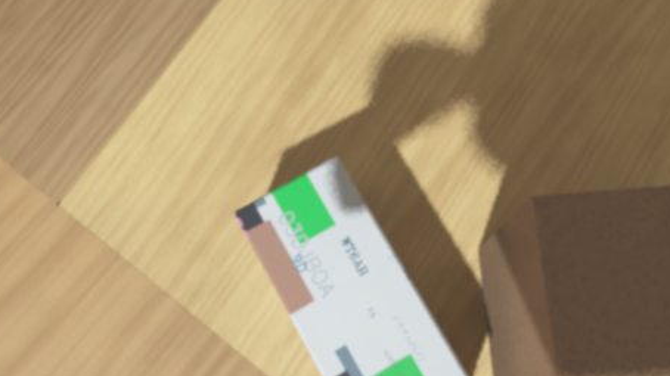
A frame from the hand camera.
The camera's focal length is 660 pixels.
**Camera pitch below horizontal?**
75 deg

